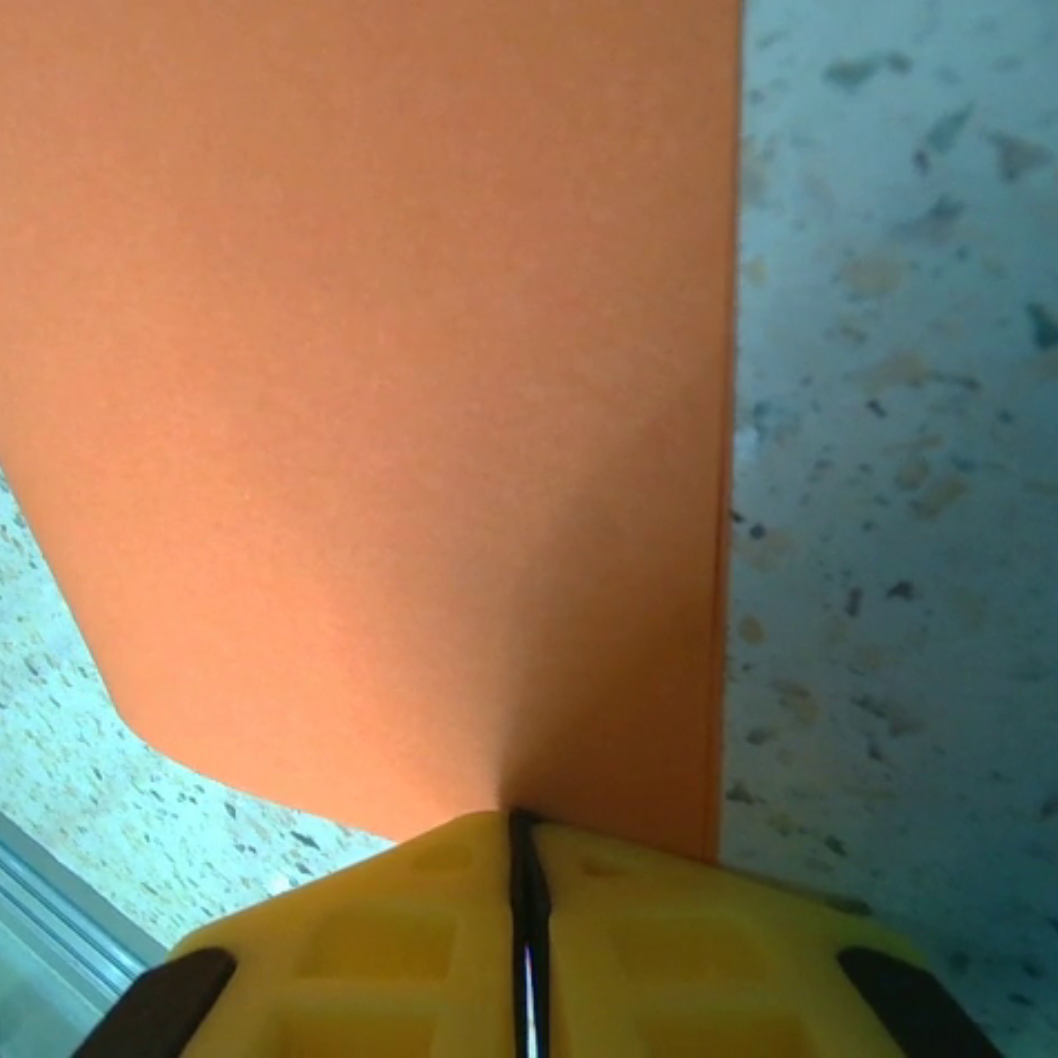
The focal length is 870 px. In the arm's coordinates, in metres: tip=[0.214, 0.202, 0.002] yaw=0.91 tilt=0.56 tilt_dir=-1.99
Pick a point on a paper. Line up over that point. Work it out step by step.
Paper: pixel (345, 370)
Going straight down, the gripper lands at: (536, 856)
Error right in the image ≈ -0.017 m
Error up in the image ≈ 0.053 m
Image right, in the arm's axes = (cos(yaw), sin(yaw)) = (cos(0.91), sin(0.91)) = (0.614, 0.790)
Image up, in the arm's axes = (-sin(yaw), cos(yaw)) = (-0.790, 0.614)
Move = error right · image right + error up · image up = -0.017 · (0.614, 0.790) + 0.053 · (-0.790, 0.614) = (-0.052, 0.019) m
New position = tip + move = (0.214, 0.202) + (-0.052, 0.019) = (0.162, 0.221) m
Distance to move = √((-0.052)² + 0.019²) = 0.055 m
Lined up before the move (within 0.02 m)? 0.055 ≥ 0.02, so no
